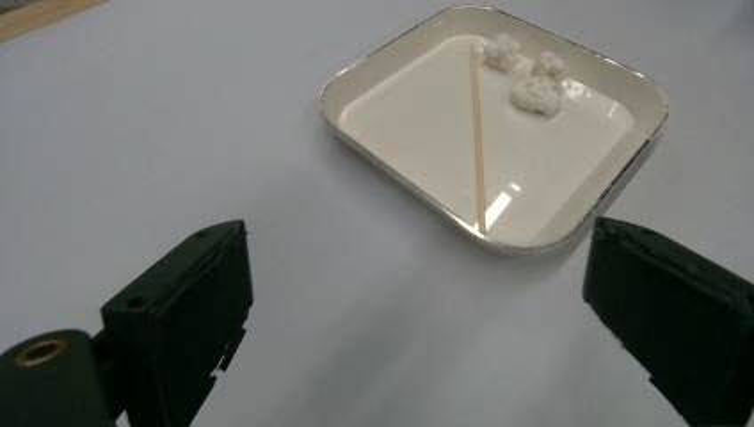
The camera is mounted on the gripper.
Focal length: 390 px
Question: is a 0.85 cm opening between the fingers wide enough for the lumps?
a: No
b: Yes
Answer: a

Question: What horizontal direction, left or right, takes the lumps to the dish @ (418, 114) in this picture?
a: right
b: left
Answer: b

